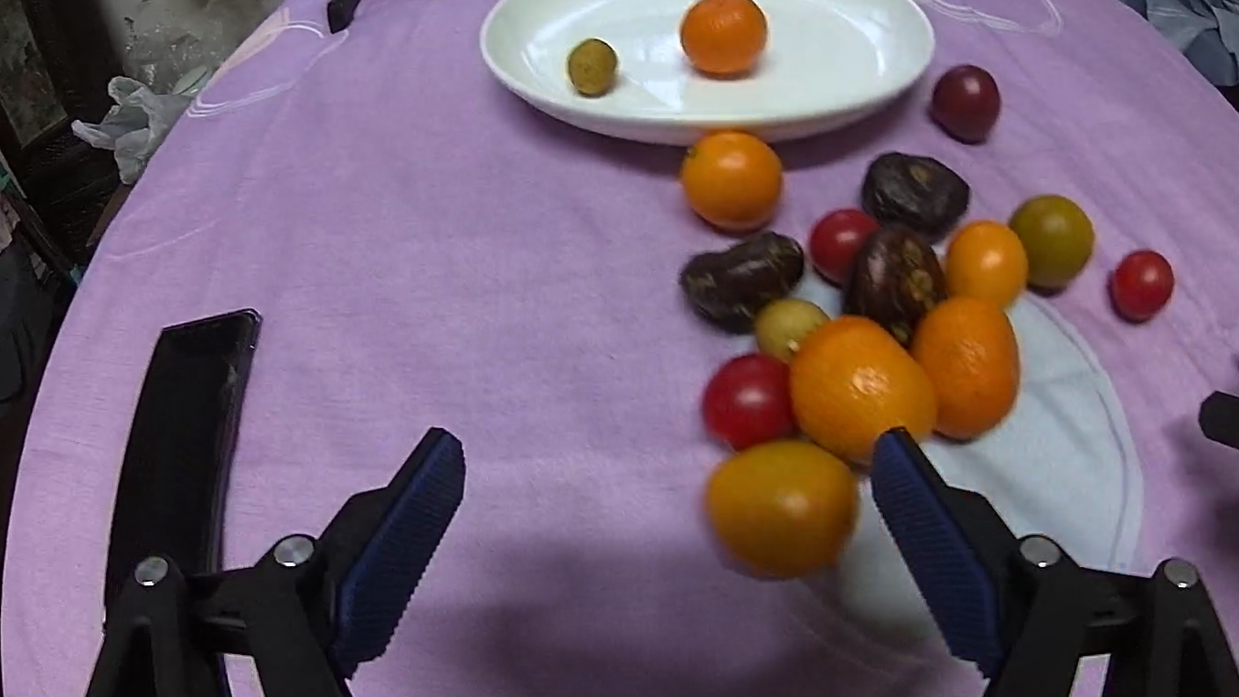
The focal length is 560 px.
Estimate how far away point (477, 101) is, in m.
0.288
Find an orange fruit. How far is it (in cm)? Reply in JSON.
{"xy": [854, 384], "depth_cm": 13.2}
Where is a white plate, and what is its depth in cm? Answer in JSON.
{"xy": [849, 41], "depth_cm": 30.6}
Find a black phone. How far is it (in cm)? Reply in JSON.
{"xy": [188, 409], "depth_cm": 16.9}
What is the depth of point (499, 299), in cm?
20.6
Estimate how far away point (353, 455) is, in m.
0.168
